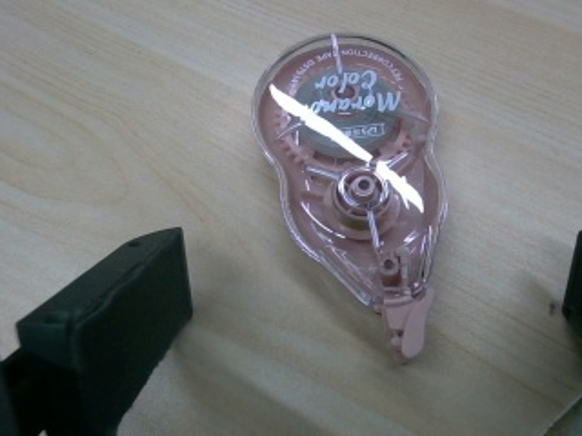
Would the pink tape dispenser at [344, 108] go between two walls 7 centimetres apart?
yep

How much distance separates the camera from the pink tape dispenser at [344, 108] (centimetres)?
10.6 centimetres

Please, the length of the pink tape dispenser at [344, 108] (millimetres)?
88 millimetres

